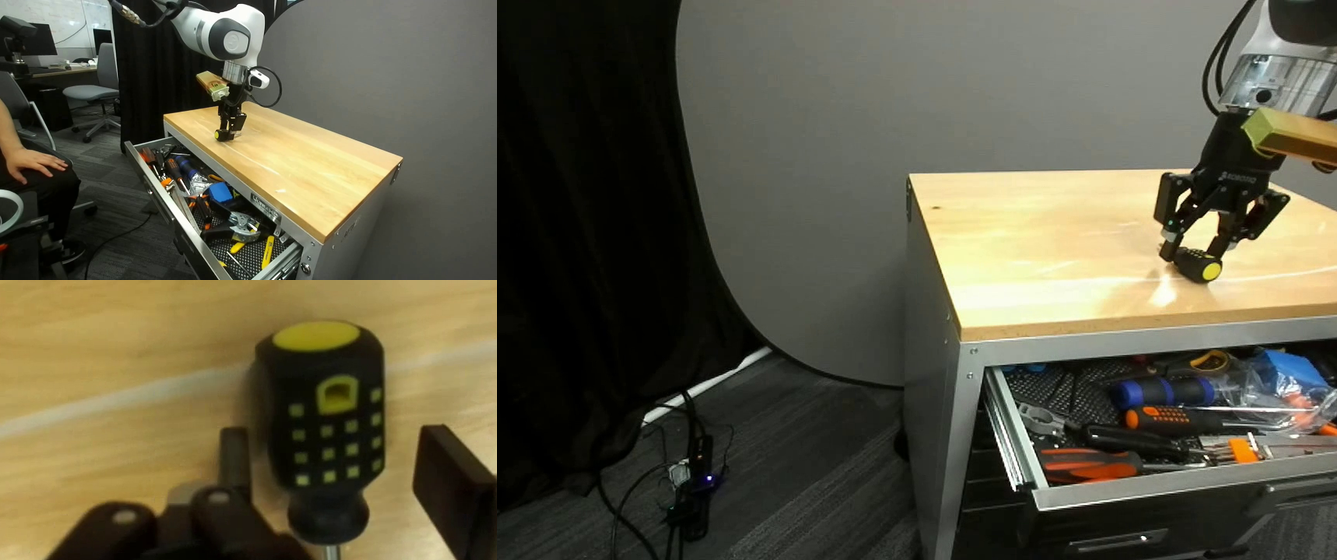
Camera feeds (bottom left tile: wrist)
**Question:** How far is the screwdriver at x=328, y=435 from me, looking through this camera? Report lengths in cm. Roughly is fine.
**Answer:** Approximately 16 cm.

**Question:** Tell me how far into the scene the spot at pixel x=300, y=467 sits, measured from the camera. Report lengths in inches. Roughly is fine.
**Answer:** The depth is 7 in.

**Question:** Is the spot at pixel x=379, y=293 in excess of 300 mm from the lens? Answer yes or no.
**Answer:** No

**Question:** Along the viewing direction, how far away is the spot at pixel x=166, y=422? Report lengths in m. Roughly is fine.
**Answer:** 0.19 m.

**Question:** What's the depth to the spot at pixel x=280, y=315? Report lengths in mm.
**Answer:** It's roughly 181 mm from the lens.

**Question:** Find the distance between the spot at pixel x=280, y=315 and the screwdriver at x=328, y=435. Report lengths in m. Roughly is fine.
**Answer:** That's roughly 0.04 m.

